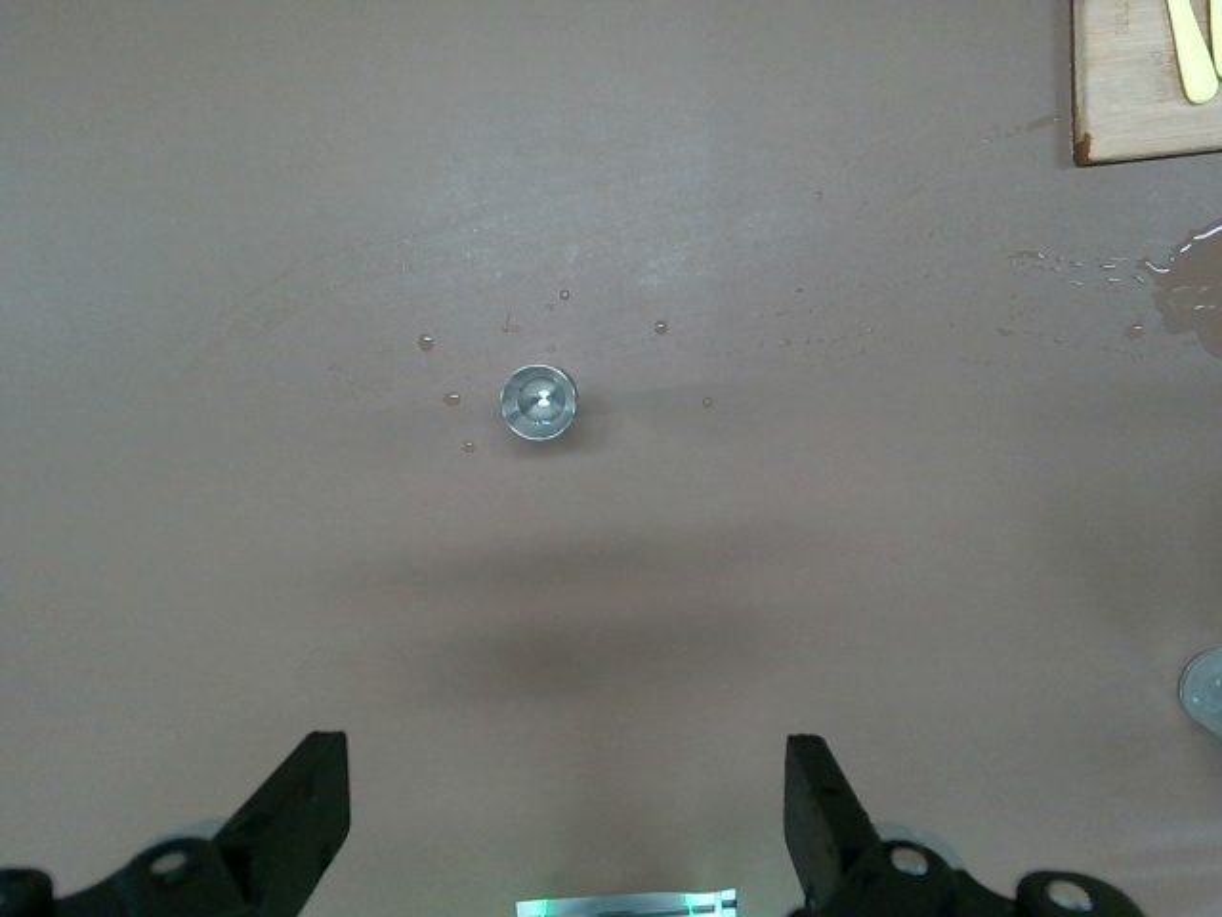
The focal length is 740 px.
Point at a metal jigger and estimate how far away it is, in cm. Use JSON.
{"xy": [539, 400], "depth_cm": 57.8}
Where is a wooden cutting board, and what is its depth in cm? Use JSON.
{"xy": [1138, 94], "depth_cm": 53.9}
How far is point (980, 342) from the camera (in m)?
0.583
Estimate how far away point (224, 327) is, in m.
0.569
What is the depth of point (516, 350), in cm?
57.7
